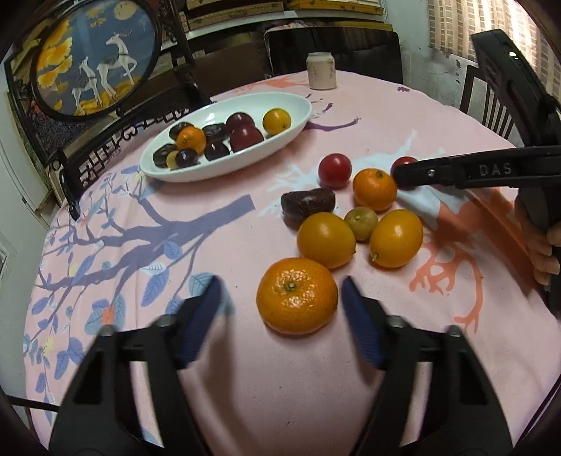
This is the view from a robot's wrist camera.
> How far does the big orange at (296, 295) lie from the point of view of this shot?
102 mm.
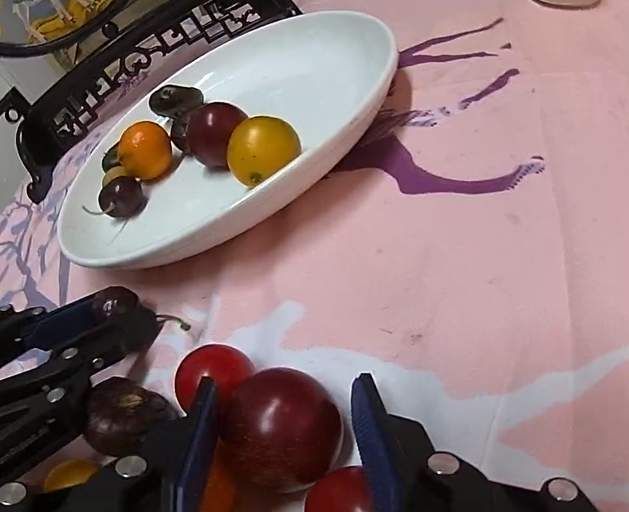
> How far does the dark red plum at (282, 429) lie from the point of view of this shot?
107 mm.
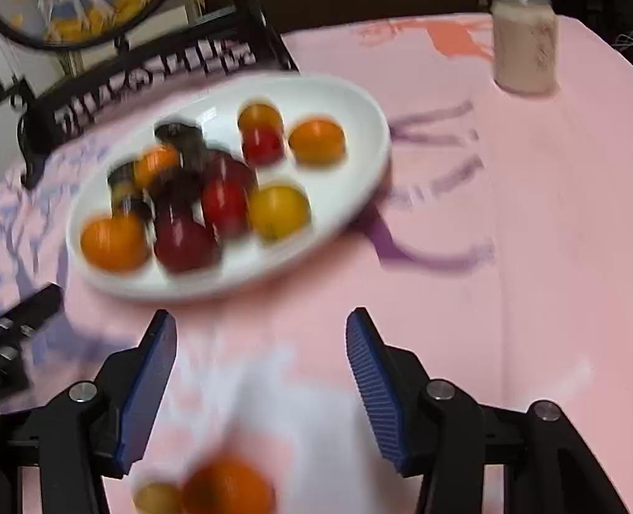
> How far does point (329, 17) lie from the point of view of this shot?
963 mm.
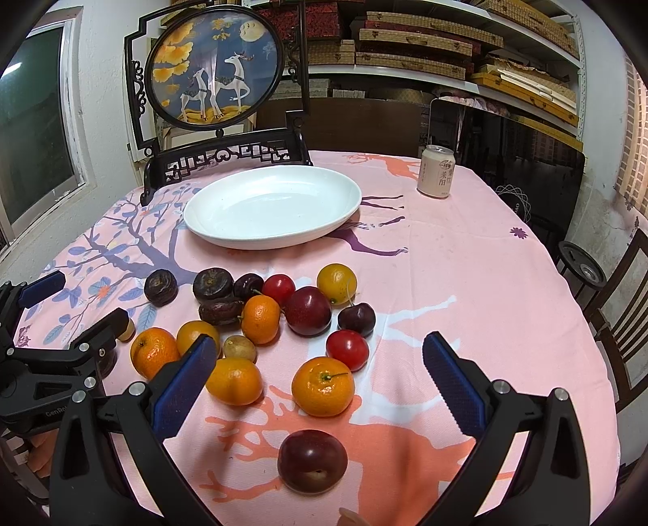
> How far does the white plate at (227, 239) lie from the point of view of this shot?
246 mm.
